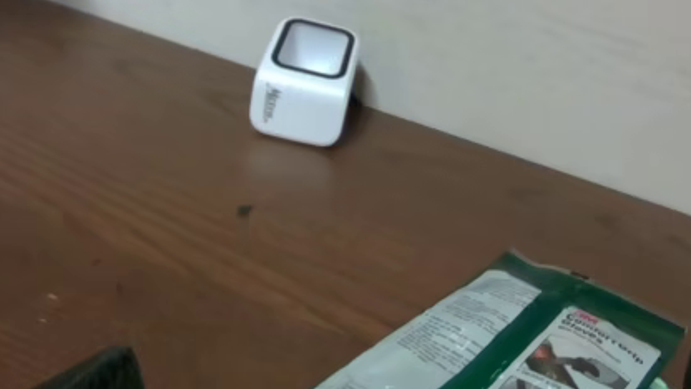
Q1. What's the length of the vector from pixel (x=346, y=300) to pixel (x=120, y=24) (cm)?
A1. About 53.2 cm

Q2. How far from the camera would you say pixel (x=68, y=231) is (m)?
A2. About 0.368 m

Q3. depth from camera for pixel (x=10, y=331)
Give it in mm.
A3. About 298 mm

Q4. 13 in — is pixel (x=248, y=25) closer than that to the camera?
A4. No

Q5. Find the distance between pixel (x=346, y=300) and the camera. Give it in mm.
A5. About 357 mm

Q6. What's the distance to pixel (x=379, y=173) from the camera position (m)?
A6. About 0.506 m

